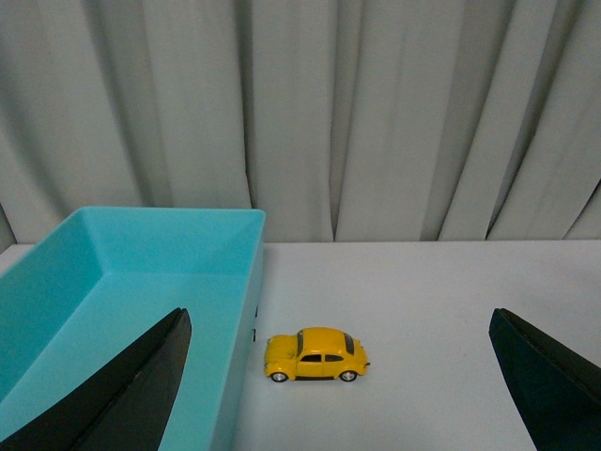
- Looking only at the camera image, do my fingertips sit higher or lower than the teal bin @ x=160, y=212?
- Lower
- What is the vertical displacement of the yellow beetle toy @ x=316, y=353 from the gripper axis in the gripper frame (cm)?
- Down by 20.8cm
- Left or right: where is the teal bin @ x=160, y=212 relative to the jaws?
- Left
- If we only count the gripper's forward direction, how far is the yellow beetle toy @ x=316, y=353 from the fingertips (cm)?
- Approx. 17.1cm
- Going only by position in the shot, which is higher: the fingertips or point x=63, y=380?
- The fingertips
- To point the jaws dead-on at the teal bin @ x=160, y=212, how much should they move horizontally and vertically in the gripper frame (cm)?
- Left by 17.9cm, down by 14.0cm
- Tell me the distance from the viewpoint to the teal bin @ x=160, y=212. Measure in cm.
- Approx. 45.7cm
